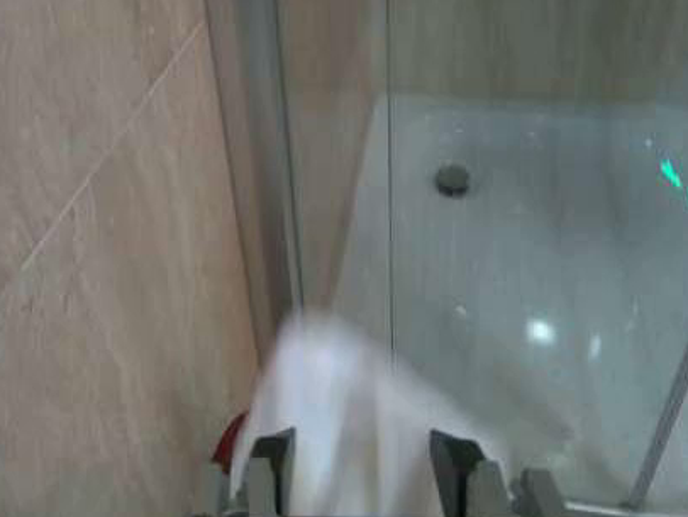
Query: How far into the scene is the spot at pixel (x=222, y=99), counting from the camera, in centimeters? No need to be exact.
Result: 41 centimeters
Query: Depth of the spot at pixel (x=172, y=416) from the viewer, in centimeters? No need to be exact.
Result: 38 centimeters
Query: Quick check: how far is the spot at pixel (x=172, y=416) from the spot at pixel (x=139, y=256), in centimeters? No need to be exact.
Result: 10 centimeters
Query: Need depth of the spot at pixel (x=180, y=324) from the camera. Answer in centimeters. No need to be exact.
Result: 38 centimeters
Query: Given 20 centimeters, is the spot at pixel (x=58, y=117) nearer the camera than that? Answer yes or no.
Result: No
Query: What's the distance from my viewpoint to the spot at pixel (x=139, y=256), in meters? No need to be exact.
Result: 0.33 meters
